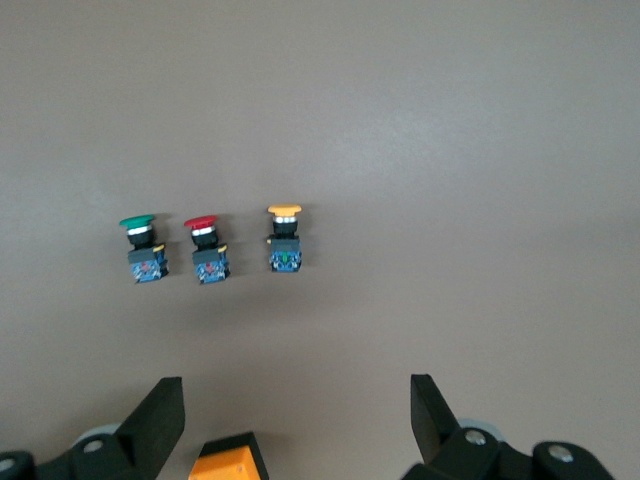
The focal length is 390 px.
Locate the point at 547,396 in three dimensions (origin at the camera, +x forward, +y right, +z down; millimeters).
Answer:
(508, 298, 205)

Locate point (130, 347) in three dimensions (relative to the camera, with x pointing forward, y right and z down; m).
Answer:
(0.505, -0.252, 0.139)

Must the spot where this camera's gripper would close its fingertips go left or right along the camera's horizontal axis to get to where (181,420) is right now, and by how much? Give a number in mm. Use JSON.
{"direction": "left", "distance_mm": 43}

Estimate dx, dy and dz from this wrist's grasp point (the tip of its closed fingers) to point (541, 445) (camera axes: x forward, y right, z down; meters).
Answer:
(-0.066, 0.067, -0.008)

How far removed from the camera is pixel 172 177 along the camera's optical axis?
470mm

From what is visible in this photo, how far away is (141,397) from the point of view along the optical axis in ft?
1.691

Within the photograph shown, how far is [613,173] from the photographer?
18.18 inches

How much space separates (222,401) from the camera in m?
0.515

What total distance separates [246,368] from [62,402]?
257 mm

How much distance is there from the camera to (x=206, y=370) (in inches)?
20.01

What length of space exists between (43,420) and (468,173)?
647 millimetres

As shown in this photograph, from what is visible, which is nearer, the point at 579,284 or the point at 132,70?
the point at 132,70

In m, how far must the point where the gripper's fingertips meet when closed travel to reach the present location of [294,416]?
0.395

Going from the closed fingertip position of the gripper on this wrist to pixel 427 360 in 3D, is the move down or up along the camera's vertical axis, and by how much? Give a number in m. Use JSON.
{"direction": "down", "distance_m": 0.095}

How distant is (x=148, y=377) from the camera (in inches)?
20.11

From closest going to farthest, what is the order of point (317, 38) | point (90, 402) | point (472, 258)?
point (317, 38) → point (472, 258) → point (90, 402)

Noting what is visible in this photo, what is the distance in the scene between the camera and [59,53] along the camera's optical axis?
45.0cm

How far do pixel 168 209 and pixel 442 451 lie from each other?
44.7 cm

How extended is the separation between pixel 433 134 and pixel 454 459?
418mm

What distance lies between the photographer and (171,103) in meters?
0.457

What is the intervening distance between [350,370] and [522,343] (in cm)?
22.5

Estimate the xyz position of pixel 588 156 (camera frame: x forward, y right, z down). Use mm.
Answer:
(459, 319, -102)

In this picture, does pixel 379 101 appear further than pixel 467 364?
No

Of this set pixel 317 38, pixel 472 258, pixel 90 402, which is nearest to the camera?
pixel 317 38

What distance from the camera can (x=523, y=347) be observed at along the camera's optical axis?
498 millimetres

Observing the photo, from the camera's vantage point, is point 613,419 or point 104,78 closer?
point 104,78

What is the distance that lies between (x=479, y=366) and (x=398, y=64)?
0.391m
